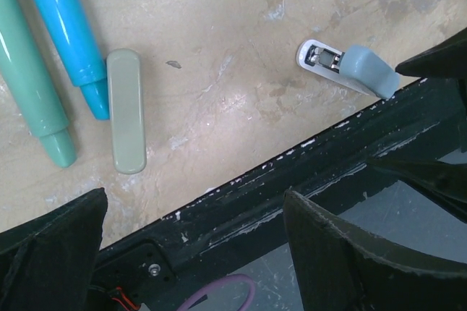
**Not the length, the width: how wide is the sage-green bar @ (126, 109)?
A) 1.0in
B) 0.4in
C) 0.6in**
A) 1.0in

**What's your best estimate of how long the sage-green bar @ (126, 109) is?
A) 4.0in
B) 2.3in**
A) 4.0in

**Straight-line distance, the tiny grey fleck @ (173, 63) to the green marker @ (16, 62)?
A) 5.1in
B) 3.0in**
A) 5.1in

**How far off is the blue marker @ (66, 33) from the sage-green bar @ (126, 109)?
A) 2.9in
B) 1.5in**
A) 2.9in

